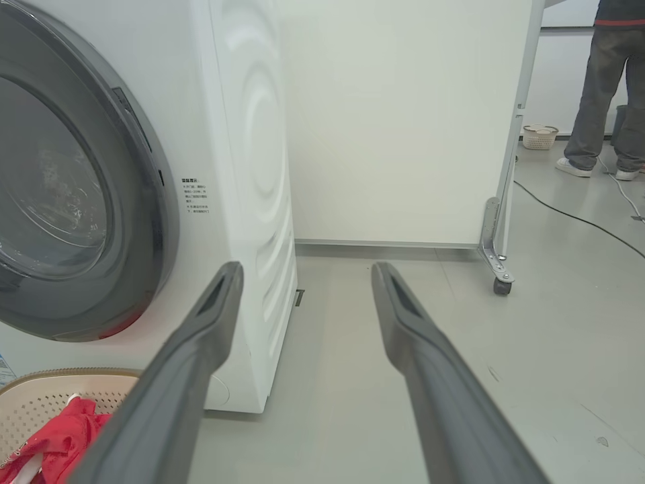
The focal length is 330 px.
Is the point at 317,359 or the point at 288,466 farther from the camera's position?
the point at 317,359

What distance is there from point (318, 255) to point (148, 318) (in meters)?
0.71

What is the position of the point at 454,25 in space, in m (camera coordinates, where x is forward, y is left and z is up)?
(0.749, -0.277, 0.456)

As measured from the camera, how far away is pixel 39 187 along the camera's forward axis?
1.407ft

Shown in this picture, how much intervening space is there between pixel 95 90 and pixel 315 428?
0.57m

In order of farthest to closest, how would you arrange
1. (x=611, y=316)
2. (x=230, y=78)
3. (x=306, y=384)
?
(x=611, y=316) → (x=306, y=384) → (x=230, y=78)

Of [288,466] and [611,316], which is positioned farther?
[611,316]

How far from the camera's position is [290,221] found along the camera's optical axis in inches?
33.68

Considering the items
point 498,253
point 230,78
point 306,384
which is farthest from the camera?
point 498,253

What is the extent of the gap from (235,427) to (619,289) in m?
1.00

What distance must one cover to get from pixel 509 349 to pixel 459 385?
0.77 metres

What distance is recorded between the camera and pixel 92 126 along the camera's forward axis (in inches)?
13.00

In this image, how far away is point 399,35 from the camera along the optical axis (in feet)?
2.52

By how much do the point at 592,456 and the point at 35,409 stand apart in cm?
89.8

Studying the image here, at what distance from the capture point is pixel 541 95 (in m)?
2.79

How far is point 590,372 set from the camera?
0.65 metres

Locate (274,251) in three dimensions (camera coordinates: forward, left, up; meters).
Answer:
(0.644, 0.095, -0.018)

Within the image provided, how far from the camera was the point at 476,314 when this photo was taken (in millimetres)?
826

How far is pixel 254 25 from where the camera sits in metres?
0.50

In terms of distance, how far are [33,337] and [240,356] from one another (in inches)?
14.09

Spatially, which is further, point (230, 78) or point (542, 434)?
point (542, 434)

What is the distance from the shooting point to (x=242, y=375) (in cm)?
51.0

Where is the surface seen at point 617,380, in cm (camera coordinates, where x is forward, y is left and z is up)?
(62.7, -55.4, -26.0)
